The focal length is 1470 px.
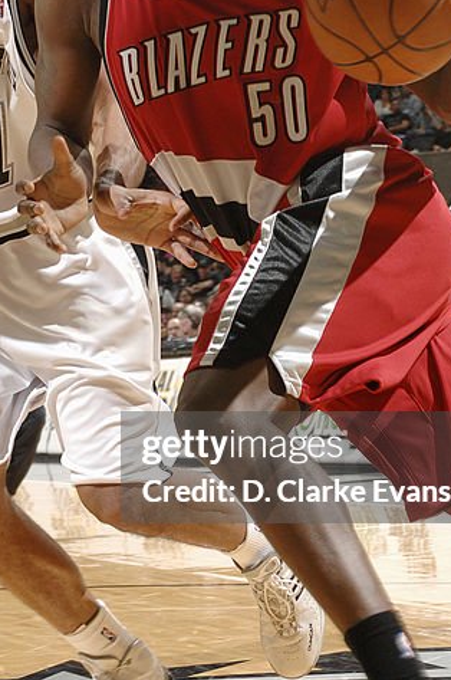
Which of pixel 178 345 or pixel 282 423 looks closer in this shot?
pixel 282 423

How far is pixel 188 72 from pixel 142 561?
151 inches

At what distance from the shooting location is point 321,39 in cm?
228

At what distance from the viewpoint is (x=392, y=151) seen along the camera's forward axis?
247 cm

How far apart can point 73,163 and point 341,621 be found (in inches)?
35.5

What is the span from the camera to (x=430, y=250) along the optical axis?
7.89ft

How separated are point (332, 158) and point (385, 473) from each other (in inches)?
20.6

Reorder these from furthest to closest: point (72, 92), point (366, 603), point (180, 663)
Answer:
point (180, 663), point (72, 92), point (366, 603)

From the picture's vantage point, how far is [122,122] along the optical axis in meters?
2.99

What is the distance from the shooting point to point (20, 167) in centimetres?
326

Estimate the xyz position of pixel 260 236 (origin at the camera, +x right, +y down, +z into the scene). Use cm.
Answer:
(6, -17, 242)

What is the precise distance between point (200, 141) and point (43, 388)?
3.37 ft

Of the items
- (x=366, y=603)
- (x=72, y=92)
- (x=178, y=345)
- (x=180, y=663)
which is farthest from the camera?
(x=178, y=345)

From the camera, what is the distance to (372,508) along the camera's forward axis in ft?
26.3

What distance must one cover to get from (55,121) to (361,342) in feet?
2.42

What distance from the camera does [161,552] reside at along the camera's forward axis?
6.33 m

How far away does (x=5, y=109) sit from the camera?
10.7ft

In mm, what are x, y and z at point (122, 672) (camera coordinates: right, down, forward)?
(-219, 706, 3213)

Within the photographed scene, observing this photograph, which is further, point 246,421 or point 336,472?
point 336,472

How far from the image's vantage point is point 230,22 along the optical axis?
245 cm

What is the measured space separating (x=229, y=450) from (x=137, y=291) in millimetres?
1168

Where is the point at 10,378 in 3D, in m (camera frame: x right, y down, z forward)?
(-0.47, 0.08, 3.25)

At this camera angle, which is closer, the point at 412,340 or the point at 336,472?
the point at 412,340
